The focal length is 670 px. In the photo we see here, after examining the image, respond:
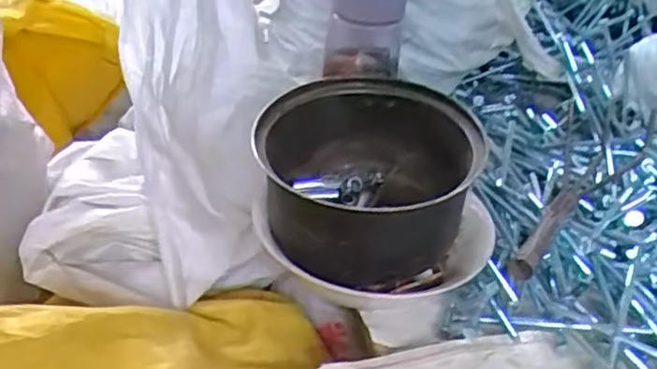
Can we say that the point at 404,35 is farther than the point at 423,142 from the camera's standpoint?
Yes

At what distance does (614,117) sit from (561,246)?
0.321m

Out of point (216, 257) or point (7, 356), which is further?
point (216, 257)

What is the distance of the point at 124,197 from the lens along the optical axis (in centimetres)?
58.1

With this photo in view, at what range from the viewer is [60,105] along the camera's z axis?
1011 millimetres

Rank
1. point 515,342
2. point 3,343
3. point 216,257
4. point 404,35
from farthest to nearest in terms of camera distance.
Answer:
point 404,35, point 216,257, point 515,342, point 3,343

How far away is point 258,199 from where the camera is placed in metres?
0.580

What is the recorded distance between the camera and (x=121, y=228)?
56.2cm

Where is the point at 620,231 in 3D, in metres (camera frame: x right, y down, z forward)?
(0.264, 0.043, 0.607)

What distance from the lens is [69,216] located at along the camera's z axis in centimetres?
55.4

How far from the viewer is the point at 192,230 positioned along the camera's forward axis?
0.579 metres

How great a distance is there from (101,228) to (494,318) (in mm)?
333

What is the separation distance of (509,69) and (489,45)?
14.0 centimetres

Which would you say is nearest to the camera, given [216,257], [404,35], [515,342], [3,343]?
[3,343]

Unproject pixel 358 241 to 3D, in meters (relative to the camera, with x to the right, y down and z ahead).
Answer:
(0.022, 0.040, 0.480)

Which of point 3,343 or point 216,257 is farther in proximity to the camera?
point 216,257

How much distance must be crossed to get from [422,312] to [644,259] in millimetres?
194

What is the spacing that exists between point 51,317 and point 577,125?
0.659 metres

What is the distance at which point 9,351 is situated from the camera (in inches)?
15.48

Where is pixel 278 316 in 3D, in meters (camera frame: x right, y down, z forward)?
(-0.043, 0.114, 0.584)

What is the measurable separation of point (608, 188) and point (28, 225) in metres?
0.527

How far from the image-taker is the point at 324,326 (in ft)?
2.054

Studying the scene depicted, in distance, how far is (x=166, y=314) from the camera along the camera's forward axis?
50.2 cm
